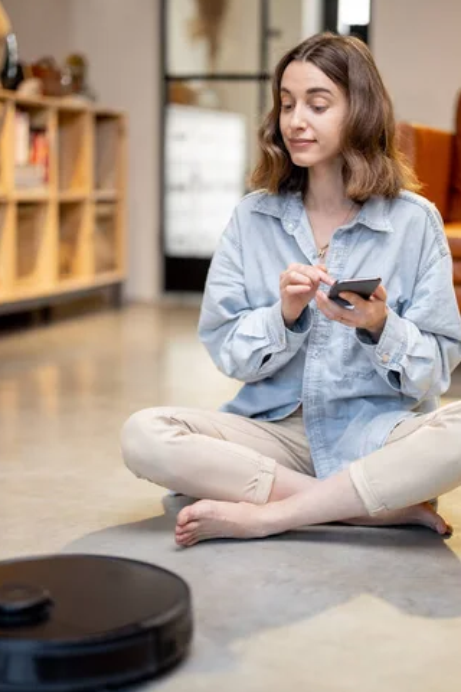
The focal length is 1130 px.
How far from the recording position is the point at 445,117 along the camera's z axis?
508 centimetres

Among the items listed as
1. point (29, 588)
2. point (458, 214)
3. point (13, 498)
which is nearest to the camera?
point (29, 588)

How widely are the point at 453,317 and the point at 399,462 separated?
28 centimetres

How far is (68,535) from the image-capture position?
187cm

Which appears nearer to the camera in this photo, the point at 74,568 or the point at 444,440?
the point at 74,568

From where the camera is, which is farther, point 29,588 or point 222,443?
point 222,443

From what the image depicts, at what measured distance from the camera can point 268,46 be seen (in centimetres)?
538

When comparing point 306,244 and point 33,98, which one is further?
point 33,98

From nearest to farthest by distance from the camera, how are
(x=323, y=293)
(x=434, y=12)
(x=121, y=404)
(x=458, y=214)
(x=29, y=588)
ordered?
1. (x=29, y=588)
2. (x=323, y=293)
3. (x=121, y=404)
4. (x=458, y=214)
5. (x=434, y=12)

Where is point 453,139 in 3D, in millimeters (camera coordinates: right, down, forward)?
(823, -764, 4180)

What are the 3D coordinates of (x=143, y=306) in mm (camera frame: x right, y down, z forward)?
(-419, -190, 5430)

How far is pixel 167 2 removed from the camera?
5501mm

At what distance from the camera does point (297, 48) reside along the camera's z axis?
1866mm

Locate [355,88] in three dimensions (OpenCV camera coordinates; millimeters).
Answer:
(203, -418, 1843)

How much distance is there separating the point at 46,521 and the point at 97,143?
3.62m

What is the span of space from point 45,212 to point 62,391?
1.62 metres

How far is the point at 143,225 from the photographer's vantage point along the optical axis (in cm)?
572

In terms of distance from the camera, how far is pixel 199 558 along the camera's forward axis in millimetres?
1737

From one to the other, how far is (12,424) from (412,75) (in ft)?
10.1

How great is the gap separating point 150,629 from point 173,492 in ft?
2.62

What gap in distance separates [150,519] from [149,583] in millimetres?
624

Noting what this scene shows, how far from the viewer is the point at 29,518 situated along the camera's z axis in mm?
1970

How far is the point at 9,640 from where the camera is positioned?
3.88 feet
